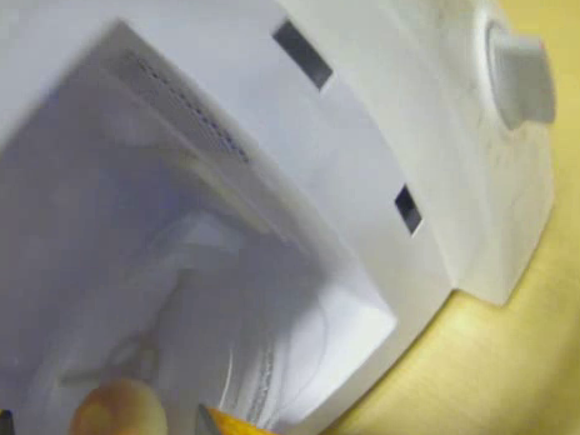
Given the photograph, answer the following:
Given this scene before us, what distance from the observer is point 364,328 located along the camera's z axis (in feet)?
0.60

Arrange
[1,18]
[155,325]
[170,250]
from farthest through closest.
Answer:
[170,250]
[155,325]
[1,18]

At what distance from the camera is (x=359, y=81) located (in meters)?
0.12

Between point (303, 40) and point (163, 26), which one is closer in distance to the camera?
point (163, 26)

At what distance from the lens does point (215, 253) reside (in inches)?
10.43

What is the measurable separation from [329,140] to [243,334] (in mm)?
136

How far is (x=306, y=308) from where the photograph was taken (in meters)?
0.21

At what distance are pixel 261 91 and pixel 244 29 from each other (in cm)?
2.1

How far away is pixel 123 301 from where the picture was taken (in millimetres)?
272

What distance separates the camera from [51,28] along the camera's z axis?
71 millimetres

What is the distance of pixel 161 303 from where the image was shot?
25.6cm

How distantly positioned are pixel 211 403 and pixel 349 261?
0.11 metres

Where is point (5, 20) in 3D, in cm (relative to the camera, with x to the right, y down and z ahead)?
(-5.6, -5.3, 6.3)

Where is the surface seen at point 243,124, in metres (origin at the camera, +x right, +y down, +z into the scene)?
(-0.012, -0.030, 0.112)

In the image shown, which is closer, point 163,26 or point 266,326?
point 163,26

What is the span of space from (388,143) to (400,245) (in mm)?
49

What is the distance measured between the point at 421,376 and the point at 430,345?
0.02 meters

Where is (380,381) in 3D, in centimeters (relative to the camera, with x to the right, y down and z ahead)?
(5.9, 9.6, 20.5)

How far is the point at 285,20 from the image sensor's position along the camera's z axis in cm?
10.5

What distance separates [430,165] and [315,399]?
0.395 ft

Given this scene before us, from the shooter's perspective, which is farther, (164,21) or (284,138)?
(284,138)

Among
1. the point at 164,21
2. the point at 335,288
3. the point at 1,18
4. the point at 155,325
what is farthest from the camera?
the point at 155,325

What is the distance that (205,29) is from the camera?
0.312 ft
